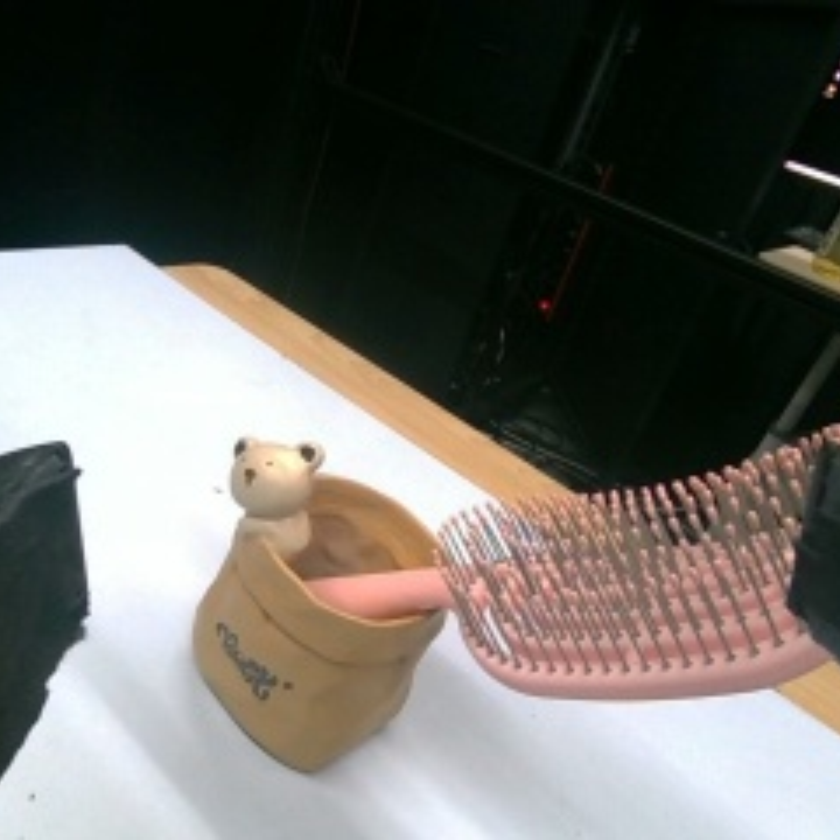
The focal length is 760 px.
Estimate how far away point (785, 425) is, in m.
1.475
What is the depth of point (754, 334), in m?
1.507
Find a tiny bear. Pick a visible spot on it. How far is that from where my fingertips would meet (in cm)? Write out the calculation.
Where the fingertips would meet: pixel (432, 478), depth ≈ 11.2 cm
Tiny bear: pixel (274, 467), depth ≈ 24.3 cm
Forward = object depth - fingertip depth = 24.3 - 11.2 = 13.1 cm
Right of the fingertips ≈ -4.0 cm
Down from the fingertips ≈ 0.6 cm
Total distance = sqrt(forward^2 + right^2 + down^2) = sqrt(13.1^2 + (-4.0)^2 + 0.6^2) = 13.7 cm
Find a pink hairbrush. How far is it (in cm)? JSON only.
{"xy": [614, 589], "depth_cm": 17.8}
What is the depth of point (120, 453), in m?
0.393
